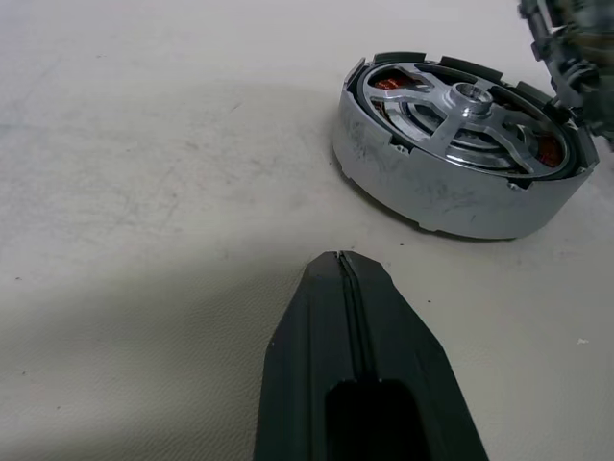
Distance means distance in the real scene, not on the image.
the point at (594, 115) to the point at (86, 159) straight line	17 centimetres
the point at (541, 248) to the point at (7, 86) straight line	22 centimetres
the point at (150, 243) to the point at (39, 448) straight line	5 centimetres
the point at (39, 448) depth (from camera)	7 centimetres
